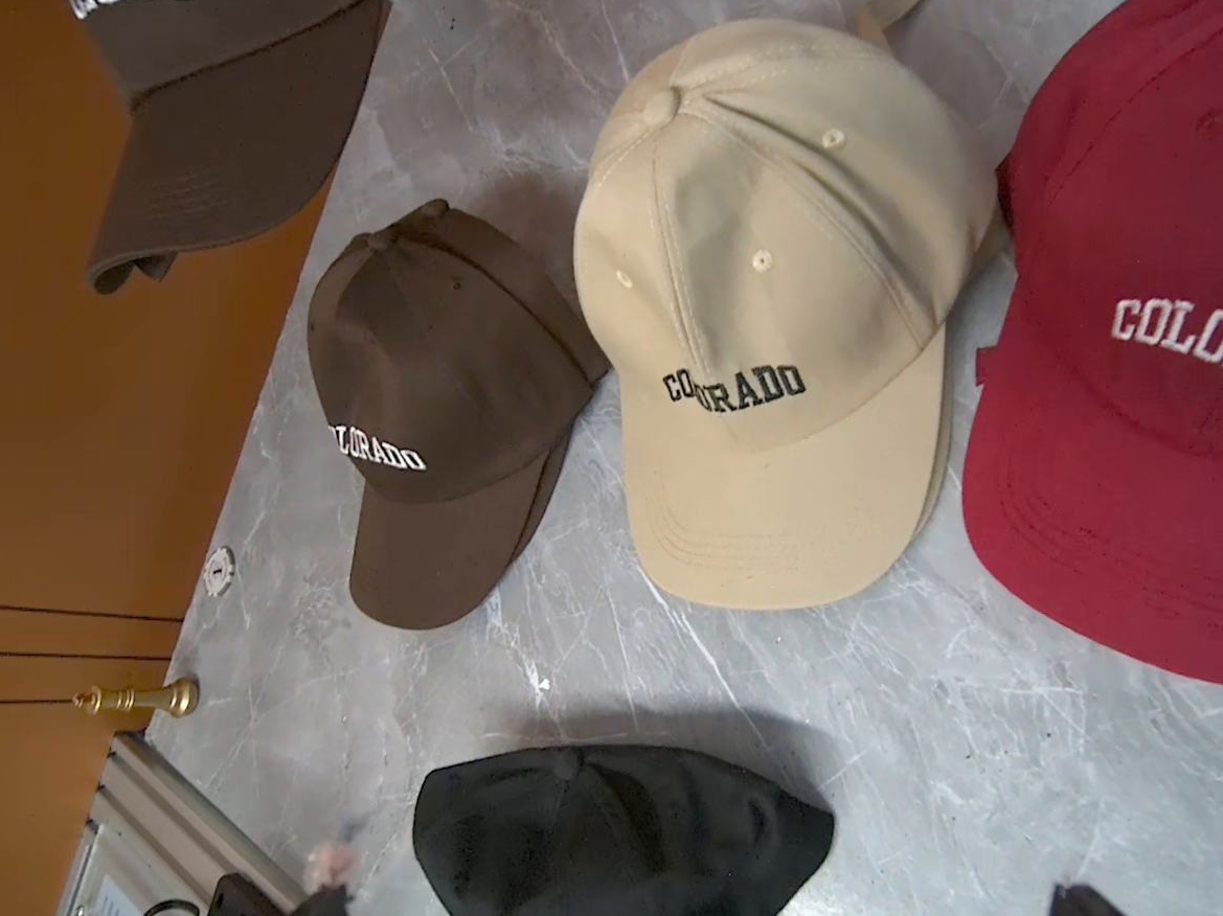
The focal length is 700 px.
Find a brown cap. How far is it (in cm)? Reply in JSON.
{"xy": [459, 365], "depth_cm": 38.7}
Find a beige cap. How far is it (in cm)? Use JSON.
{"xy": [787, 208], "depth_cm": 29.0}
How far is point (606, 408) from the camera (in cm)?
45.3
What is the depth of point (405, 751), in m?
0.477
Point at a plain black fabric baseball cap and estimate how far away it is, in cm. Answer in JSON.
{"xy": [612, 866], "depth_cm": 30.8}
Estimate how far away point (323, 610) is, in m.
0.541
